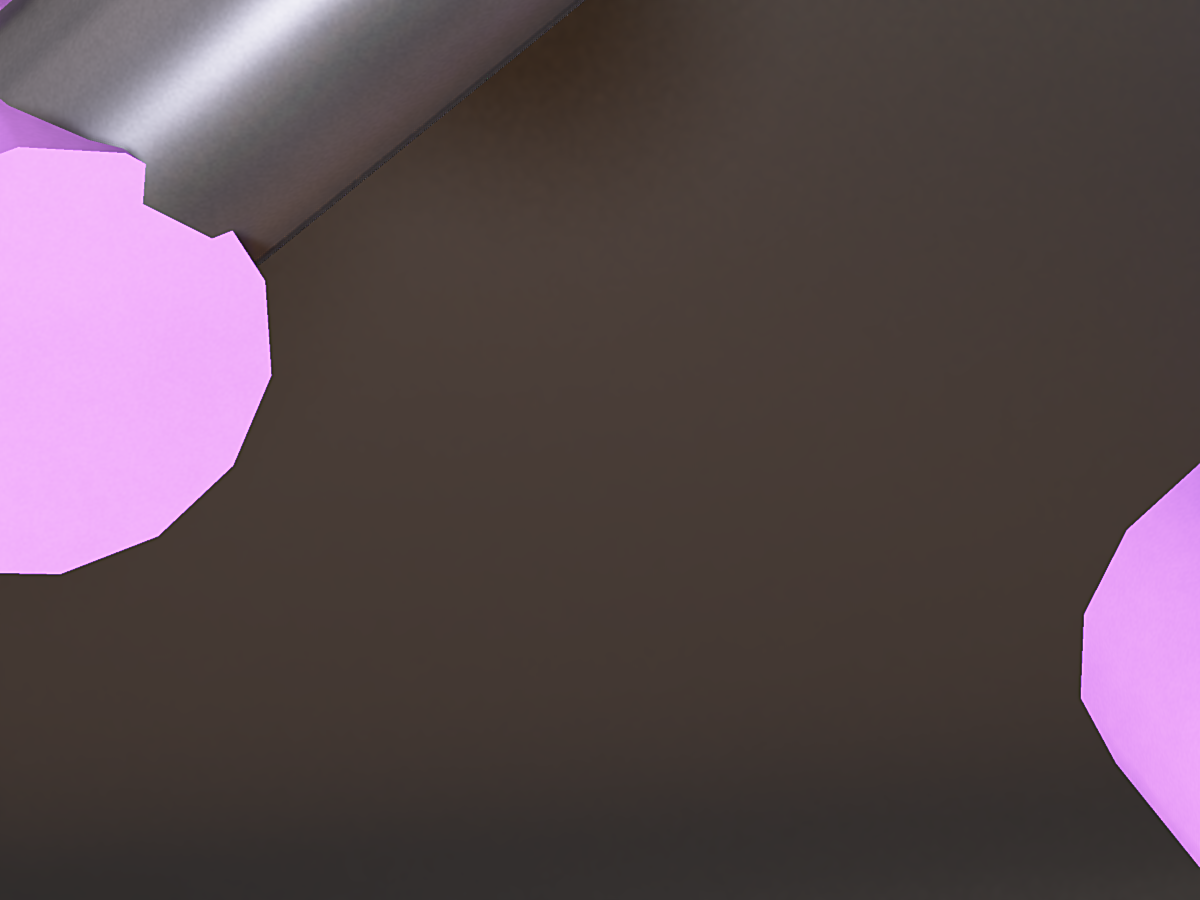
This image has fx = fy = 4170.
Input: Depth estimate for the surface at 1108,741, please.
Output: Approximately 64.6 centimeters.
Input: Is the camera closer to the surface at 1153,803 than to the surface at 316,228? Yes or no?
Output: Yes.
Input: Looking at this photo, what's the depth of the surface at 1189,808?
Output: Approximately 61.2 centimeters.
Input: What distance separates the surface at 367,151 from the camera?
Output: Approximately 58.3 centimeters.
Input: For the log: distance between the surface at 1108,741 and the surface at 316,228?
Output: Approximately 22.0 centimeters.
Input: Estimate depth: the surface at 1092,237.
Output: Approximately 76.4 centimeters.
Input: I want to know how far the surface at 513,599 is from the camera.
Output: Approximately 84.2 centimeters.
